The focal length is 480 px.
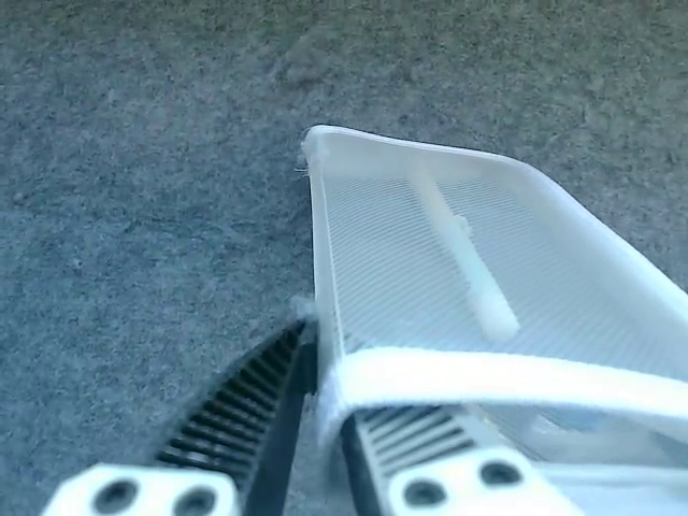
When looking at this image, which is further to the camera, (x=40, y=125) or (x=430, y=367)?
(x=40, y=125)

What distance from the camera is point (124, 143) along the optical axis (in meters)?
0.308

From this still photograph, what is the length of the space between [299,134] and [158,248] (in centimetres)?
11.2

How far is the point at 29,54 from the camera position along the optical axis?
32.3 cm

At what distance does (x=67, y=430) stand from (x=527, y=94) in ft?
1.118

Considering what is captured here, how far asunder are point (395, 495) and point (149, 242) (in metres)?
0.259

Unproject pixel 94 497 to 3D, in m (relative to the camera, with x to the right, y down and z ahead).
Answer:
(-0.036, 0.035, 0.070)

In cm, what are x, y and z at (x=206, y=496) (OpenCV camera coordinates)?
(-2.0, 3.5, 7.2)

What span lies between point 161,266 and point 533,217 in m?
0.213

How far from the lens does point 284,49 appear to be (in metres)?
0.330

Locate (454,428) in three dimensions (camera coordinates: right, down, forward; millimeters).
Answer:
(20, 30, 86)

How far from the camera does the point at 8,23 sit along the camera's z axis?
1.095 feet

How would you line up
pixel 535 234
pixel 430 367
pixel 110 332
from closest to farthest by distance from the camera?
pixel 430 367 → pixel 535 234 → pixel 110 332

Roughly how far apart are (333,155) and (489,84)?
0.126 meters

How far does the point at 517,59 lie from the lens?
1.071 ft

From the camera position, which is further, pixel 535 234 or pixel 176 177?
pixel 176 177

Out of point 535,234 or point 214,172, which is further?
point 214,172

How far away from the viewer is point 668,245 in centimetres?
28.7

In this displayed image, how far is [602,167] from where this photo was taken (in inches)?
11.97

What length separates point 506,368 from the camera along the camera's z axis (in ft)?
0.334

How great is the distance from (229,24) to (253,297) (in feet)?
0.633

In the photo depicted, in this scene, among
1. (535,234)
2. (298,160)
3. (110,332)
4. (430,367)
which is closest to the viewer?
(430,367)

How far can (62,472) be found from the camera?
0.846 ft
